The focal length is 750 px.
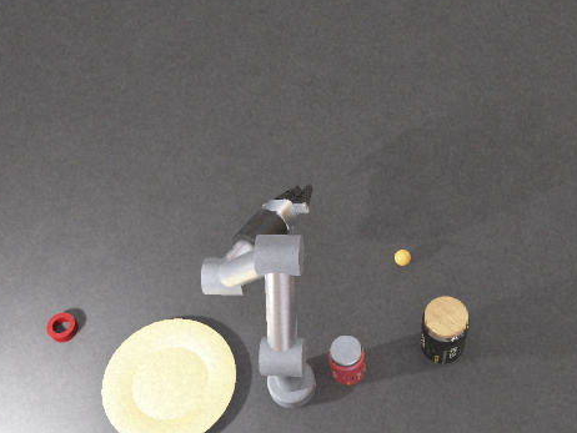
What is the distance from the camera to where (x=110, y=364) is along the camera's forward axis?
53.70 inches

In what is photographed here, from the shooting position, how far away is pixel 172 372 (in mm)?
1353

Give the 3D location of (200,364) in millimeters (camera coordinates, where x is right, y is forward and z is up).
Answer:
(-159, 1354, -270)

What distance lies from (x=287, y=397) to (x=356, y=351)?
14.6 centimetres

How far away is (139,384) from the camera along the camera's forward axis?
1.348 m

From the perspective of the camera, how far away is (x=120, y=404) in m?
1.323

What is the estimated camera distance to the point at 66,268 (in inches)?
59.37

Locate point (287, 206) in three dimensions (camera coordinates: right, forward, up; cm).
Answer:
(0.0, 136.4, 1.7)

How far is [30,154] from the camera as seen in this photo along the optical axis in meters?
1.685

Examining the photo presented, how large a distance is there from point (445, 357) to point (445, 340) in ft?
0.230

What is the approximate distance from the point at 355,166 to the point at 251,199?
22.7 centimetres

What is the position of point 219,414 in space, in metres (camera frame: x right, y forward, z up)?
(-0.119, 1.286, -0.344)

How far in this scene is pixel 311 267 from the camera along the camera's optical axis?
1.443 metres

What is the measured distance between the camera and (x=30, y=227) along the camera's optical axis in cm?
157.4

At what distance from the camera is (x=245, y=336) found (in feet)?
4.525
